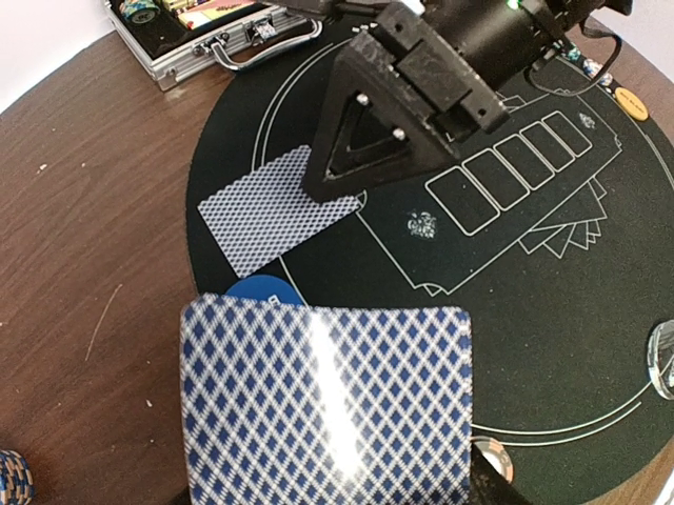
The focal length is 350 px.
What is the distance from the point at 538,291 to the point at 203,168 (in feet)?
0.771

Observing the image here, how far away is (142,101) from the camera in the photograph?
0.255 metres

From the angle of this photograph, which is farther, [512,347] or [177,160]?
[177,160]

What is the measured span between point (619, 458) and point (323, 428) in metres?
0.227

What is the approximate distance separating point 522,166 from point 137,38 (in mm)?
381

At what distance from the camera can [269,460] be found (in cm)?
5.8

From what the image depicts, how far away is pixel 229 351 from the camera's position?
2.41 inches

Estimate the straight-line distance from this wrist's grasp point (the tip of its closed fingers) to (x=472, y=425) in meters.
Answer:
0.108

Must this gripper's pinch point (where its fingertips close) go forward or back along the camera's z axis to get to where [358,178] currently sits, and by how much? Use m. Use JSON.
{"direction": "forward", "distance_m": 0.071}

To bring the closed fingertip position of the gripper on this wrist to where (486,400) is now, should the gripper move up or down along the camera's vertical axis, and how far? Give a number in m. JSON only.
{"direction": "down", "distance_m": 0.023}

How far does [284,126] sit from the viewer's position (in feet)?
0.788

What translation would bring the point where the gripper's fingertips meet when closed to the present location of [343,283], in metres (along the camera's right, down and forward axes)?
(-0.003, -0.041, 0.105)

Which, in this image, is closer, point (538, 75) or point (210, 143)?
point (210, 143)

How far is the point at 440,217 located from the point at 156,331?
0.187m

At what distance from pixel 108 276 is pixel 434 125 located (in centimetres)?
21.1

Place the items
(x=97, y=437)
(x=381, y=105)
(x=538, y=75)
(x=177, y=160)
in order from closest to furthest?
(x=381, y=105), (x=97, y=437), (x=177, y=160), (x=538, y=75)

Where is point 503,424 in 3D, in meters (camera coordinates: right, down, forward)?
(0.087, 0.090, 0.170)

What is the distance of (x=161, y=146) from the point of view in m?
0.235

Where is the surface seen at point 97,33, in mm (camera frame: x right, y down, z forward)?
(-321, -296, 312)

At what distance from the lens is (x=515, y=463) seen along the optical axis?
0.529 feet

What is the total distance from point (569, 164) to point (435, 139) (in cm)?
18.4

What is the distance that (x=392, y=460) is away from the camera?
0.063 metres

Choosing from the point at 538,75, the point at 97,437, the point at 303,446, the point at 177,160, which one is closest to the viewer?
the point at 303,446

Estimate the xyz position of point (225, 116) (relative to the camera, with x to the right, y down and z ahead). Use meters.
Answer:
(-0.092, -0.112, 0.244)

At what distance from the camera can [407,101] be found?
4.99 inches

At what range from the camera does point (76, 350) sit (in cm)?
17.6

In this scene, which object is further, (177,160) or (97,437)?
(177,160)
